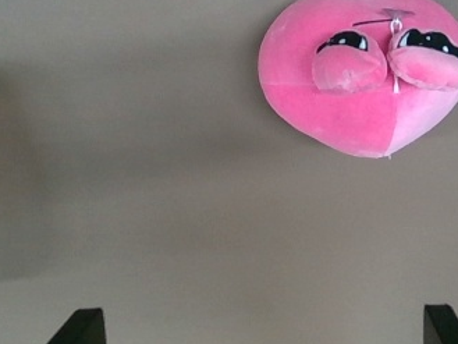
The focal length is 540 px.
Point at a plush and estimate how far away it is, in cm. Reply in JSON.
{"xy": [364, 63], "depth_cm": 36.0}
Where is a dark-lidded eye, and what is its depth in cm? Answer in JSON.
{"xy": [348, 38], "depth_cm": 38.2}
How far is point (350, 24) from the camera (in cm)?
41.9
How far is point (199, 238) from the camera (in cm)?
61.1
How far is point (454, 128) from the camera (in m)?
0.57
